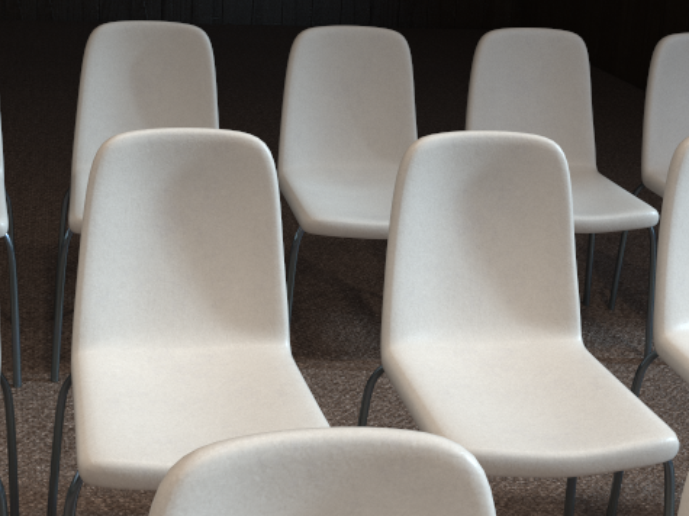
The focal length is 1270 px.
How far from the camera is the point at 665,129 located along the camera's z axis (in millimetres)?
4068

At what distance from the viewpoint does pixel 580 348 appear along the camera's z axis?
8.90ft

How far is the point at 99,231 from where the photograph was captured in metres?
2.48

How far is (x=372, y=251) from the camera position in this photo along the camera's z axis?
4577 millimetres

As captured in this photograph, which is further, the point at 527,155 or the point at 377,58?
the point at 377,58

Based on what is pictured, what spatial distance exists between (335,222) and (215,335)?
2.88 feet

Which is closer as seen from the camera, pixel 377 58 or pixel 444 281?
pixel 444 281

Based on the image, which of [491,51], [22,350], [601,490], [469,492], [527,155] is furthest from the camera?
[491,51]

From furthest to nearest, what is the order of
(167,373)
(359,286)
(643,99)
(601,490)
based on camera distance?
1. (643,99)
2. (359,286)
3. (601,490)
4. (167,373)

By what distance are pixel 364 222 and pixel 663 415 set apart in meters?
0.95

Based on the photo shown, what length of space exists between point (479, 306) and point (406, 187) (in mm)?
311

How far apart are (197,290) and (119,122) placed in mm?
1233

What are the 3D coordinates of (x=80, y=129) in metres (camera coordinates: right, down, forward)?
(-0.76, -0.37, 3.61)

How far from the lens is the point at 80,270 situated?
2.48m

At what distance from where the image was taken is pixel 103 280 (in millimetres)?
2504

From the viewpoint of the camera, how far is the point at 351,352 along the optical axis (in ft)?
12.3

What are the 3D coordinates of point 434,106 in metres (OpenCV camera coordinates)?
(0.48, -0.81, 6.78)

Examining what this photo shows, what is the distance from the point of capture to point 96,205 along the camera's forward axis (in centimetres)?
247

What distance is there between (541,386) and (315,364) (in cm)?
119

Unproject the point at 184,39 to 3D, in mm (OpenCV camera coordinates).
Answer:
(-464, -633, 3646)

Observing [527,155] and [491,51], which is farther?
[491,51]

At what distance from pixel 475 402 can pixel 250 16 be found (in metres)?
6.67

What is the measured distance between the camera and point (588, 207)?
146 inches
